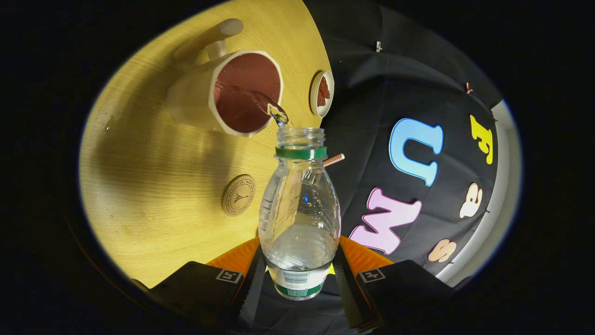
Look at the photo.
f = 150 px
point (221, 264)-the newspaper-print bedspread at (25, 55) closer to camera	Not in this picture
